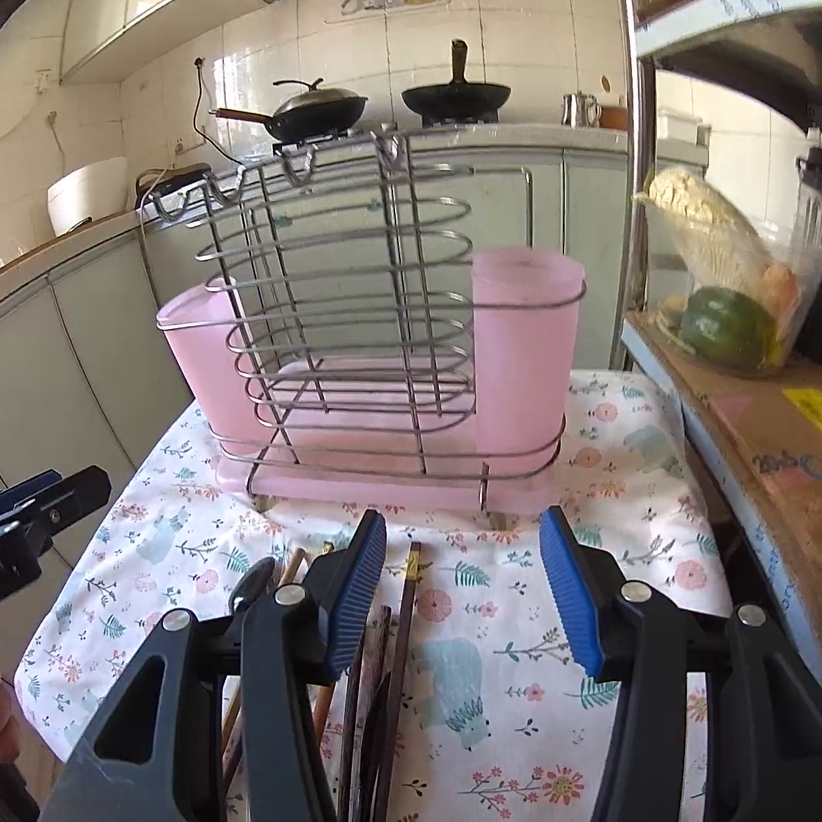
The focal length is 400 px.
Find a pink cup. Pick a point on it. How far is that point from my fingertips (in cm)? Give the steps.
Where the fingertips would meet: pixel (470, 528), depth ≈ 12.9 cm
Pink cup: pixel (525, 348), depth ≈ 19.1 cm
Forward = object depth - fingertip depth = 19.1 - 12.9 = 6.2 cm
Right of the fingertips ≈ 2.7 cm
Down from the fingertips ≈ -7.0 cm
Straight-line distance = √(forward² + right² + down²) = √(6.2² + 2.7² + (-7.0)²) = 9.7 cm
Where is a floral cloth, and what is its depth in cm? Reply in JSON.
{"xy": [503, 723], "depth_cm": 15.7}
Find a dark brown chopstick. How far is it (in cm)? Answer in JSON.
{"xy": [416, 546], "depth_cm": 25.1}
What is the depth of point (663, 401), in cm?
34.4
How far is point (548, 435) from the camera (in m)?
0.235
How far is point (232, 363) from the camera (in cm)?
23.4
